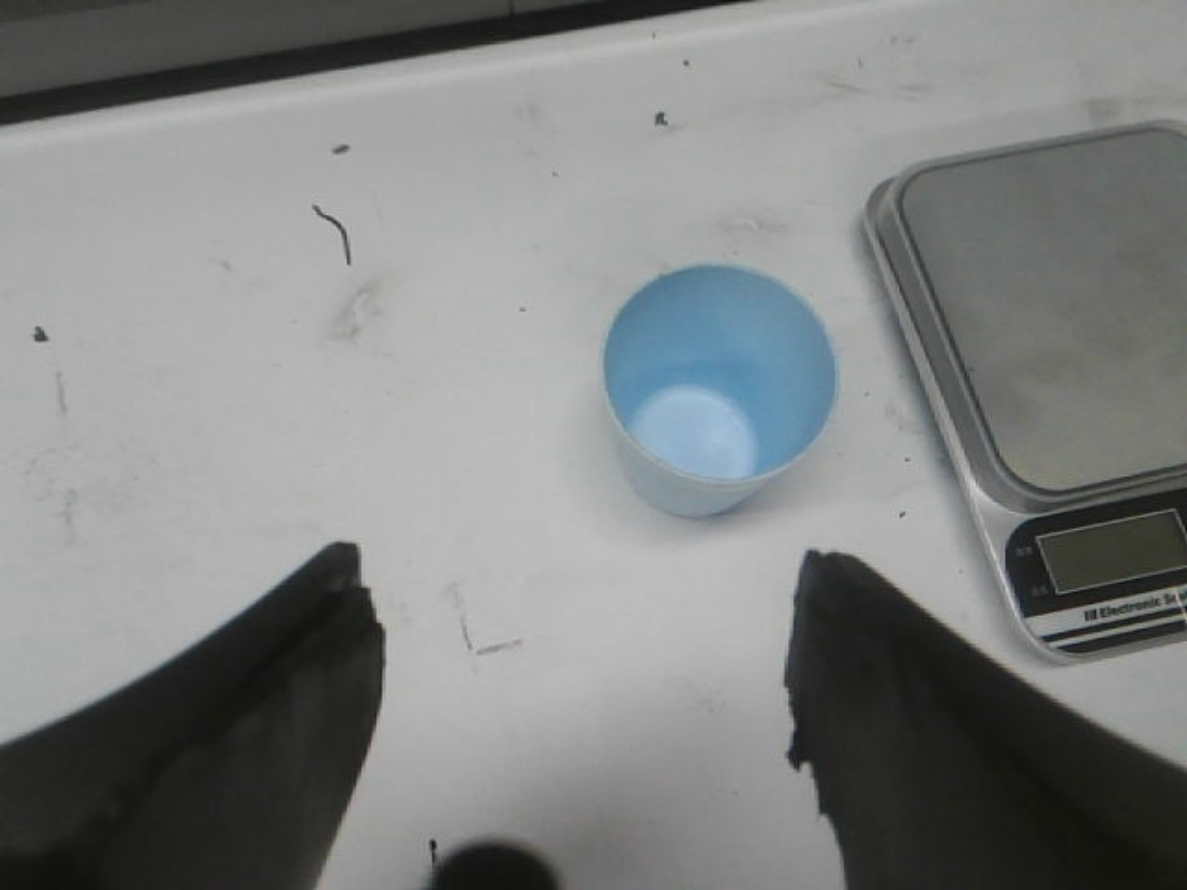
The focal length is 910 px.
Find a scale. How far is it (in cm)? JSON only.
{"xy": [1032, 258], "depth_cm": 35.0}
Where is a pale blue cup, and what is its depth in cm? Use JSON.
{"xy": [718, 366], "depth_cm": 35.1}
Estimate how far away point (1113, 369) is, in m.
0.335
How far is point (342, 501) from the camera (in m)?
0.351
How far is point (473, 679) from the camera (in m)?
0.328
